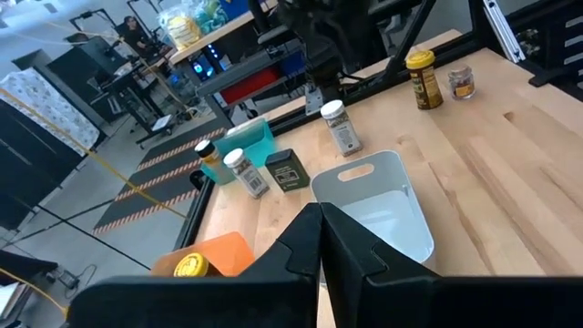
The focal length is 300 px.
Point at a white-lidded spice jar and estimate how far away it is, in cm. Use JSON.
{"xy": [332, 110], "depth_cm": 54.7}
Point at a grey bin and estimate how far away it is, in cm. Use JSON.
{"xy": [375, 197], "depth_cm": 48.4}
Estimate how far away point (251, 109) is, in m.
3.104
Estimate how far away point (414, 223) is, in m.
0.415
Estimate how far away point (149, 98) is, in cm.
427.7
